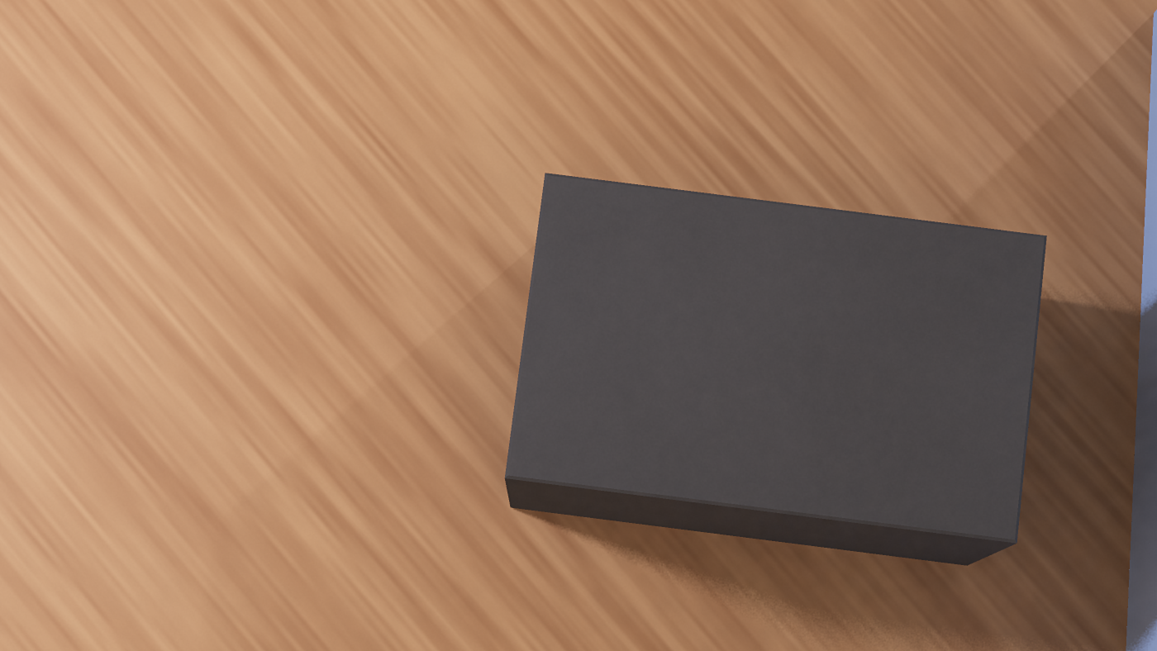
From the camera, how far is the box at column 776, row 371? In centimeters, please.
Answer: 67.1 centimeters.
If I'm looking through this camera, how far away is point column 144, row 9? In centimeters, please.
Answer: 77.3 centimeters.
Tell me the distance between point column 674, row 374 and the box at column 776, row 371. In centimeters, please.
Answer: 2.7 centimeters.
